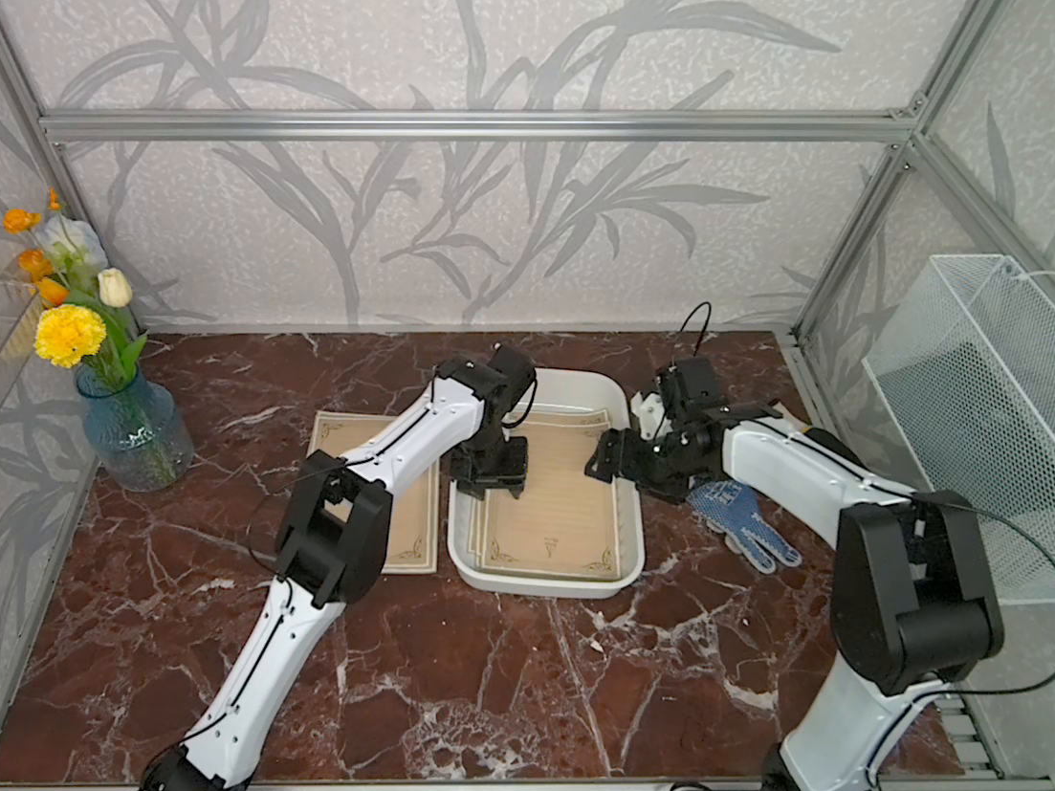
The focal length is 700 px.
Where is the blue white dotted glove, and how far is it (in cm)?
(725, 508), 99.0 cm
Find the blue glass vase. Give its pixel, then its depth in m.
(138, 437), 0.946 m
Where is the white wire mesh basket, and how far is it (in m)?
(978, 418), 0.866 m
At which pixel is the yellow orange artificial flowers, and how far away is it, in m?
(84, 322), 0.790 m
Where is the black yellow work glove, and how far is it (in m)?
(820, 435), 1.068 m
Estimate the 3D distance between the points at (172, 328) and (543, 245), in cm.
66.7
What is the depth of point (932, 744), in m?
0.81
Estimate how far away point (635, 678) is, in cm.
85.9
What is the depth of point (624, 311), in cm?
125.3
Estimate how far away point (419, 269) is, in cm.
118.1
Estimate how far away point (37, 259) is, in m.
0.95
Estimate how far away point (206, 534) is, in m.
0.98
